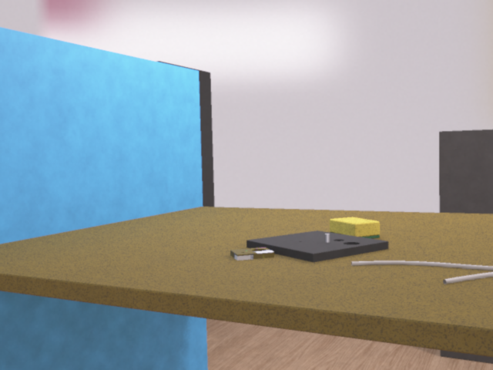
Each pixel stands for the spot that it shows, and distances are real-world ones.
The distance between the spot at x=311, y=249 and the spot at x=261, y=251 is 3.6 in.
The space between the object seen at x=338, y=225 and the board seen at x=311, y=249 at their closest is 1.1 in.
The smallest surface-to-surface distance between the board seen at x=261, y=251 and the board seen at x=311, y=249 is 0.2 in.
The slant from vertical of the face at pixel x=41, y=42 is 0 deg.
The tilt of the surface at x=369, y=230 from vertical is 1 deg.
